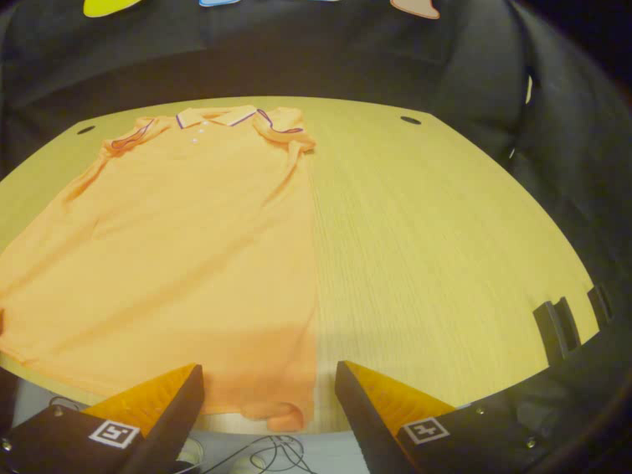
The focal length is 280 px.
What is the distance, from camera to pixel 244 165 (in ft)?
1.067

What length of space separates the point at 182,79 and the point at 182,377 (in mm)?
768

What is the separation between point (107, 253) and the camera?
0.194 m

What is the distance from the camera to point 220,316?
0.575 feet

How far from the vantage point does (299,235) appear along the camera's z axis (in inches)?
9.65

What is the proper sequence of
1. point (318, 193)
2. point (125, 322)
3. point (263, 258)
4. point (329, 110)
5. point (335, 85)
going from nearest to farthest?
point (125, 322), point (263, 258), point (318, 193), point (329, 110), point (335, 85)

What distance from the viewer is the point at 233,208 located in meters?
0.260

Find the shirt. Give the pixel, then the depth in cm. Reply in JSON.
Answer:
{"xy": [183, 239], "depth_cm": 22.2}

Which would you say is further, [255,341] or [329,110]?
[329,110]

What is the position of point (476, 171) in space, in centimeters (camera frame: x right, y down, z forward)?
(31.2, -14.4, 42.7)

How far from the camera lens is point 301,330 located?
177 mm

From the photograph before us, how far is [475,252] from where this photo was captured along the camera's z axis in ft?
0.868

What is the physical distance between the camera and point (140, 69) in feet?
1.530

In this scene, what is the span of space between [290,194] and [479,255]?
0.747ft

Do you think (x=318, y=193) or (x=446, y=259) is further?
(x=318, y=193)

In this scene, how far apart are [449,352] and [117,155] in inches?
20.33

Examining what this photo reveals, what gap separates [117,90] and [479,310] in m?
0.944

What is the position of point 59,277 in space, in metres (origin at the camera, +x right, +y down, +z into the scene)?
(-0.236, 0.039, 0.160)
